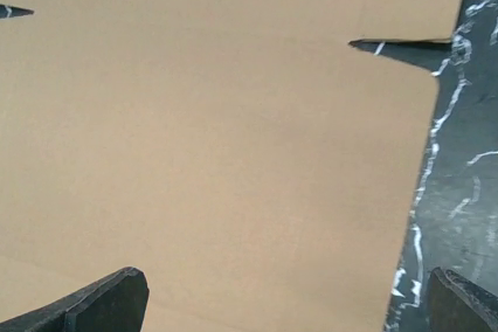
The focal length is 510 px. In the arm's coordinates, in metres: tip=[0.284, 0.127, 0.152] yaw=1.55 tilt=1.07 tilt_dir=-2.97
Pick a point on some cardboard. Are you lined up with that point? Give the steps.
Cardboard: at (182, 140)
Where the gripper would land, going straight down: (373, 290)
Error right in the image ≈ -0.120 m
Error up in the image ≈ 0.097 m
Image right, in the arm's axes = (cos(yaw), sin(yaw)) = (cos(1.55), sin(1.55)) = (0.021, 1.000)
Image up, in the arm's axes = (-sin(yaw), cos(yaw)) = (-1.000, 0.021)
Move = error right × image right + error up × image up = -0.120 × (0.021, 1.000) + 0.097 × (-1.000, 0.021) = (-0.100, -0.118) m
Goal = tip + move = (0.284, 0.127) + (-0.100, -0.118) = (0.184, 0.009) m
Distance to move = √((-0.100)² + (-0.118)²) = 0.155 m
Lined up (within 0.02 m)? 0.155 ≥ 0.02, so no
